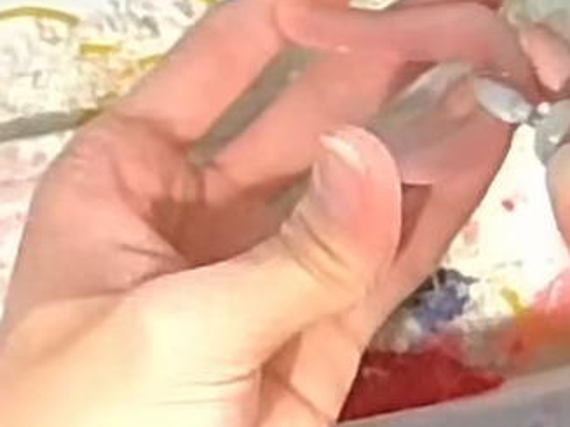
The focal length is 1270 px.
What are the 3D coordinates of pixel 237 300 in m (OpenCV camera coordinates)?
(-0.008, 0.015, 0.221)

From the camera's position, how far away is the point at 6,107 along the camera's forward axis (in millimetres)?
359

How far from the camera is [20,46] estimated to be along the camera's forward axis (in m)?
0.36

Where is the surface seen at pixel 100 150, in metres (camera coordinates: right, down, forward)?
(-0.035, -0.012, 0.259)

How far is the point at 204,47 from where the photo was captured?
27.0cm

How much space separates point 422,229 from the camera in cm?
24.6

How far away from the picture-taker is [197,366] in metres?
0.22

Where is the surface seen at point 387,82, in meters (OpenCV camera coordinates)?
(0.022, -0.028, 0.270)

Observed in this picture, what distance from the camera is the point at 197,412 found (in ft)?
0.71

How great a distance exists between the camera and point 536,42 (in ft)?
0.81

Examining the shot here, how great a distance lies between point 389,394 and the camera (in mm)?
336

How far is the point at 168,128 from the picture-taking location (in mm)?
267
